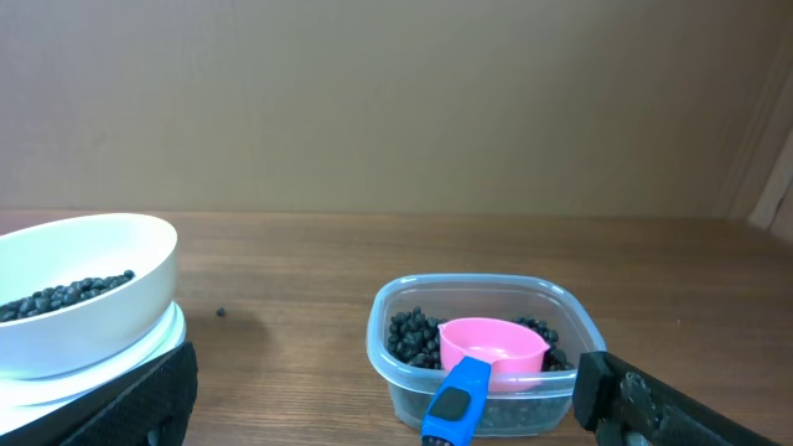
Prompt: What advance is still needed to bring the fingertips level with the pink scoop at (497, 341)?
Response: About 16.8 cm.

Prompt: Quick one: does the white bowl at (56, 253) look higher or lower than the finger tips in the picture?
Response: Higher.

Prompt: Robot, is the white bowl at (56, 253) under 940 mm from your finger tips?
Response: Yes.

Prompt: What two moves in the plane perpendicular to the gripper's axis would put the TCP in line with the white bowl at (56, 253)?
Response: 31.2 cm left and 10.7 cm down.

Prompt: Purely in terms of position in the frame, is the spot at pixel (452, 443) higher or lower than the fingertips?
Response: Lower.

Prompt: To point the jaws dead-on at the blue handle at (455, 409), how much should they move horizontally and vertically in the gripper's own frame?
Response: 3.0 cm right and 9.2 cm down.

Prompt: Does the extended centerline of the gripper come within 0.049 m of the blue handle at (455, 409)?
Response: No.

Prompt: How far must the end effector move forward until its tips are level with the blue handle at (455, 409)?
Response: About 6.8 cm.

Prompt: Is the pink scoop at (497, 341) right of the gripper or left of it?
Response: Right.

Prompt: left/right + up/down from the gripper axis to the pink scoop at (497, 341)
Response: 7.9 cm right and 13.7 cm down.

